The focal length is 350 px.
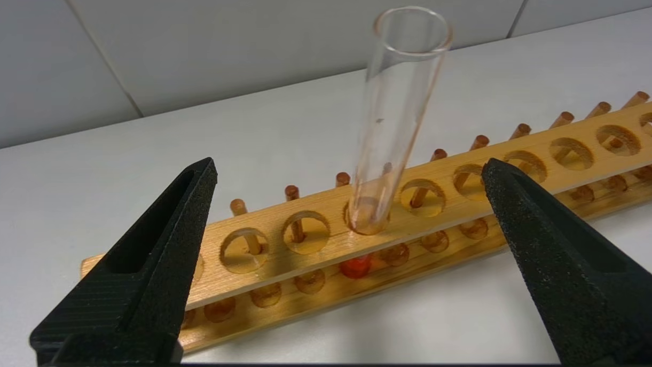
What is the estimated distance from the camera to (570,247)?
0.267 feet

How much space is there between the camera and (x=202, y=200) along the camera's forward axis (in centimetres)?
10.8

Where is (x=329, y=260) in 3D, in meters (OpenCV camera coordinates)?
(0.002, 0.034, 0.153)

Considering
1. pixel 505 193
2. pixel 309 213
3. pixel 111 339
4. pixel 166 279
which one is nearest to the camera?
pixel 111 339

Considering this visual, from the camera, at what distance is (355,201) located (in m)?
0.14

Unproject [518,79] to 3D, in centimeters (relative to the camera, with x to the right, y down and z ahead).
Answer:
(19.1, -10.3, 34.1)

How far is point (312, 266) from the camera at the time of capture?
153 mm

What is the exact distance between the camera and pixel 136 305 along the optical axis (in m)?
0.07

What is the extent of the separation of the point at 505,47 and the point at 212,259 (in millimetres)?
374

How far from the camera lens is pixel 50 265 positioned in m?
0.24

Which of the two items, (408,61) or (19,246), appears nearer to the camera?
(408,61)

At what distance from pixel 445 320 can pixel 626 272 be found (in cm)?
16.0

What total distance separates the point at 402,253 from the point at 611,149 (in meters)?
0.14

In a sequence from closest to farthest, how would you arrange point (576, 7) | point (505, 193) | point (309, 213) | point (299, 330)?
1. point (505, 193)
2. point (309, 213)
3. point (299, 330)
4. point (576, 7)

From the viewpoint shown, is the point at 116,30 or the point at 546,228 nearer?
the point at 546,228

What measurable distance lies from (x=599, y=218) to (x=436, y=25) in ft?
0.85

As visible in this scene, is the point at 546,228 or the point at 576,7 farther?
the point at 576,7

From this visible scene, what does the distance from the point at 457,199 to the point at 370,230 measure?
48 mm

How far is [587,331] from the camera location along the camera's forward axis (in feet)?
0.24

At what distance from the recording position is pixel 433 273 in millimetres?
235

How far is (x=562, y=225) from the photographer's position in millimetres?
90

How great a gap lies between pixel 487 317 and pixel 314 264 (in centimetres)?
13.6

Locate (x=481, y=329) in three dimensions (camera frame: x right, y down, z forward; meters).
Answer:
(0.097, 0.091, 0.216)
